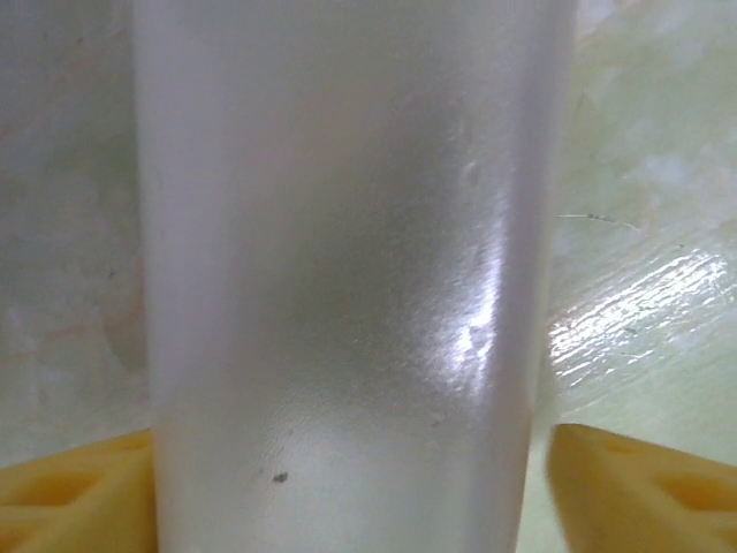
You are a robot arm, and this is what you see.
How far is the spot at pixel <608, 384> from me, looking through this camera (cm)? approximately 11.3 centimeters
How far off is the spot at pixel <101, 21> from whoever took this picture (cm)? approximately 10.2 centimeters
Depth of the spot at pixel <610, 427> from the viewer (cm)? approximately 11.5 centimeters
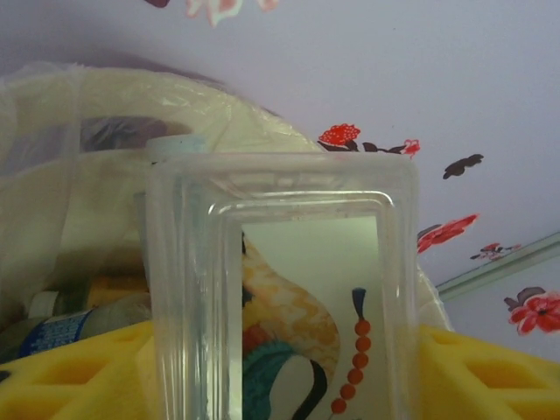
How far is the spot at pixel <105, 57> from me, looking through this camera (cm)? approximately 18.0 centimeters
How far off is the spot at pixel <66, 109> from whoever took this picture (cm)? approximately 13.9 centimeters
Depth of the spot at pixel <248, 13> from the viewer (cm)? approximately 18.0 centimeters
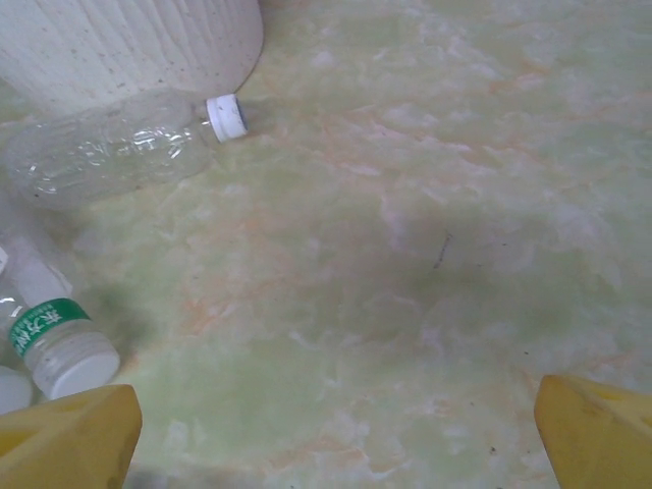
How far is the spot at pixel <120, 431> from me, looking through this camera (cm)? approximately 8.7 centimeters
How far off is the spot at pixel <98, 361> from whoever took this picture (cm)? approximately 22.4 centimeters
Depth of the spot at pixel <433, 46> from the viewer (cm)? approximately 33.9 centimeters
